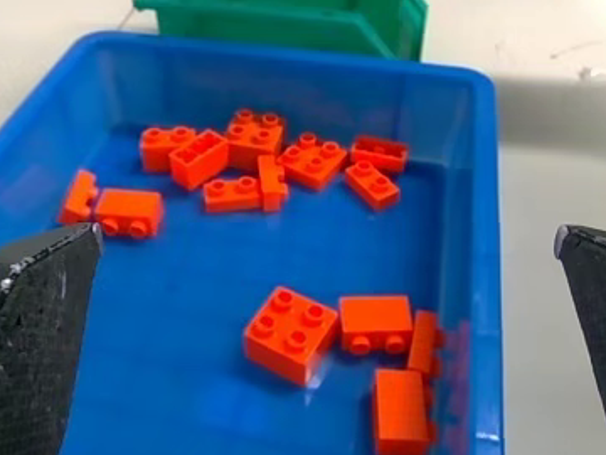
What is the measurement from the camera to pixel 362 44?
37.2 cm

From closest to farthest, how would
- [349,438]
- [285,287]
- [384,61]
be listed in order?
[349,438]
[285,287]
[384,61]

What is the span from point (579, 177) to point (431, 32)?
0.188 meters

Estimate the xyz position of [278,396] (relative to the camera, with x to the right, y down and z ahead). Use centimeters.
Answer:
(-1.0, 6.9, 27.4)

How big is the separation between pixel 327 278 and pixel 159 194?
0.348ft

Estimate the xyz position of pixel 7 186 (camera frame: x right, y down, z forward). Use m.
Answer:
(-0.139, -0.019, 0.306)

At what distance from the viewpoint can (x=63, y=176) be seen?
13.82 inches

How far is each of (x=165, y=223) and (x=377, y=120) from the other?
0.131 metres

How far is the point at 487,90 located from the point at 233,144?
0.137m

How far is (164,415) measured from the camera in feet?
0.876

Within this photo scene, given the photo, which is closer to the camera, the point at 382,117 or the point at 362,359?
the point at 362,359

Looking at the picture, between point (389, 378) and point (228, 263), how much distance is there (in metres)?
0.100

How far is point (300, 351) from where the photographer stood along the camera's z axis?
0.884 feet

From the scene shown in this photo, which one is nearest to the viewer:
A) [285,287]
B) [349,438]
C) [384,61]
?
[349,438]

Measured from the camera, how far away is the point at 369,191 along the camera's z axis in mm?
356

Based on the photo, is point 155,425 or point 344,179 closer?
point 155,425

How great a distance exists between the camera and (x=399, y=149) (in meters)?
0.378

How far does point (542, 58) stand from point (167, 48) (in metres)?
0.289

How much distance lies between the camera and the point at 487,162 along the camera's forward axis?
11.98 inches

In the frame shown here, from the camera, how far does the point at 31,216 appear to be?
327mm

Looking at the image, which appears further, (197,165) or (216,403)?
(197,165)

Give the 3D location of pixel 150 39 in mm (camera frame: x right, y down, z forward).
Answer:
(-87, -107, 373)

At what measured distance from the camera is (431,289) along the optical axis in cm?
31.6
